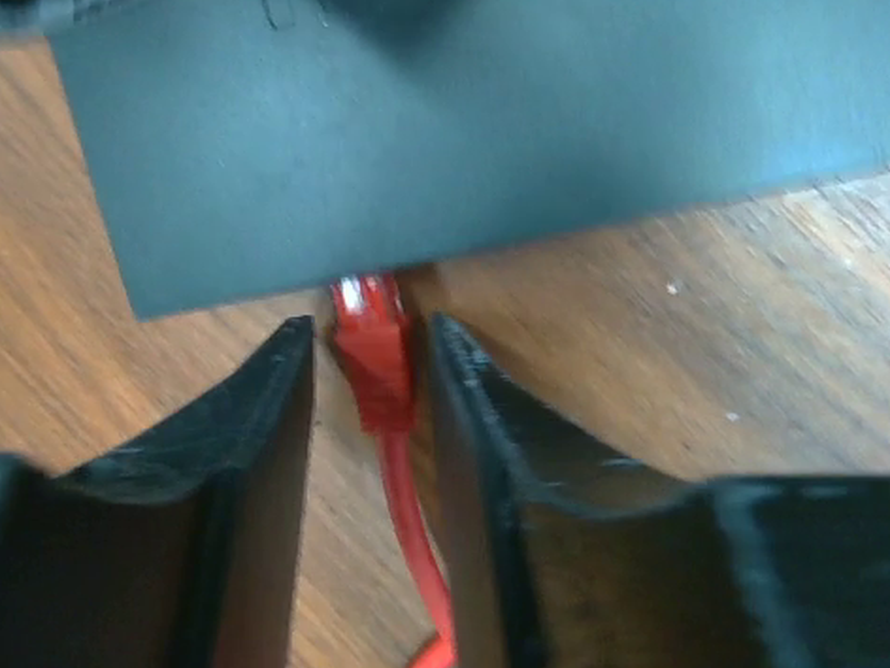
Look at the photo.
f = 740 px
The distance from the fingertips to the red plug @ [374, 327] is 1.2 cm.
